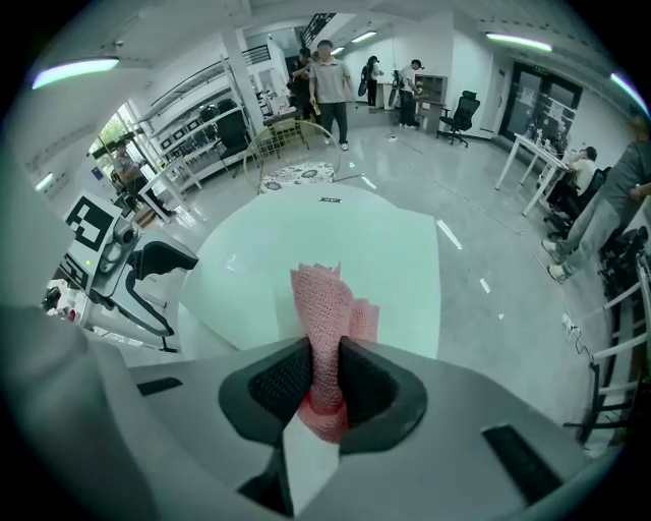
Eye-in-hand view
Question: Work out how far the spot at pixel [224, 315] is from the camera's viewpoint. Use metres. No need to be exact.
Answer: ~0.15 metres

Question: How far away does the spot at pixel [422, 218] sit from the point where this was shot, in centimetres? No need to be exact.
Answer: ~19 centimetres

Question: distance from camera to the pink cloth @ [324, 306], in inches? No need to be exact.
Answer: ~4 inches

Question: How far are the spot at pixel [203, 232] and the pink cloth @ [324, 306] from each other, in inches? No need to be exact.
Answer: ~82 inches

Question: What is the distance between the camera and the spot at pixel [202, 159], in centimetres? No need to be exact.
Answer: ~226 centimetres

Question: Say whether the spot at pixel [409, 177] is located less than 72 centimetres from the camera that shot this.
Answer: nope

